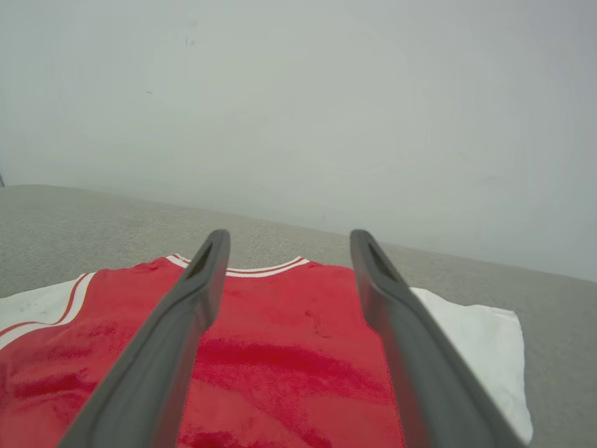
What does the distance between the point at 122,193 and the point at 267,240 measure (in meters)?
0.517

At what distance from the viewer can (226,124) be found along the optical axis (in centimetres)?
57.9

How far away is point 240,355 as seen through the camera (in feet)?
0.739

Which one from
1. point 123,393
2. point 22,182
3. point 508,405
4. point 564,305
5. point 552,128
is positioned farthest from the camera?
point 22,182

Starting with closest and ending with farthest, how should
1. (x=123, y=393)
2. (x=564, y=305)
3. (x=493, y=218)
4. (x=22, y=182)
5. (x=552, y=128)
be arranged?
(x=123, y=393), (x=564, y=305), (x=552, y=128), (x=493, y=218), (x=22, y=182)

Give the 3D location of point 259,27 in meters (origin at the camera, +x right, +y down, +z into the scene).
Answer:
(-0.065, -0.326, 0.493)

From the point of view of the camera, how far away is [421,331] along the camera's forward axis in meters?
0.070

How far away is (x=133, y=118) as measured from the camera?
63.2 cm

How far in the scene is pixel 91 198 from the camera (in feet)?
1.667

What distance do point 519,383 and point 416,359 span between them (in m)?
0.238

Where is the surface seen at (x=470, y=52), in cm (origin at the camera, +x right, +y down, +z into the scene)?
(24.8, -24.7, 43.5)

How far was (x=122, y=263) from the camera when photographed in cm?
33.2

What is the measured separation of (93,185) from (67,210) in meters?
0.345

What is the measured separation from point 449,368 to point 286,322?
21.1 cm

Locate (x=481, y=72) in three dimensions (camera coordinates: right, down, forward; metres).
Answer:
(0.266, -0.221, 0.442)

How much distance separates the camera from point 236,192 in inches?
25.09

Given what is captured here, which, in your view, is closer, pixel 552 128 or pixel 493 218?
pixel 552 128

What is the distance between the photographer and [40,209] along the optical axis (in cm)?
45.2

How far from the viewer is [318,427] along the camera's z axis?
17.9 cm

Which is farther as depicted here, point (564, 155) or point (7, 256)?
point (564, 155)

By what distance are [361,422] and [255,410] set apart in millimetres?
65

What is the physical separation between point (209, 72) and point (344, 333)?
0.513 metres
